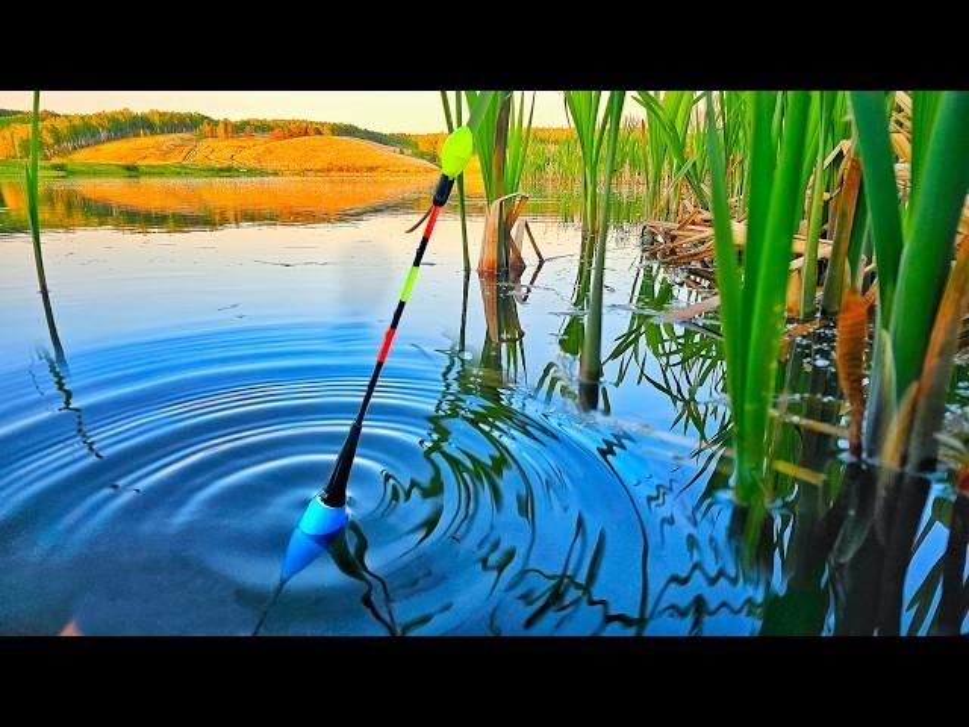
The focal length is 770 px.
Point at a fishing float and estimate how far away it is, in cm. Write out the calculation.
Pixel: (335, 489)
Opposite edges: (280, 589), (467, 126)
Size in pixels = √((467 - 280)² + (589 - 126)²) = 499 px
True size ≈ 22.0 cm
Distance = focal length × true size / size in pixels = 770 × 22.0 / 499 = 33.9 cm
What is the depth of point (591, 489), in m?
0.386
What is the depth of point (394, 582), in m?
0.316
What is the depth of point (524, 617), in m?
0.296
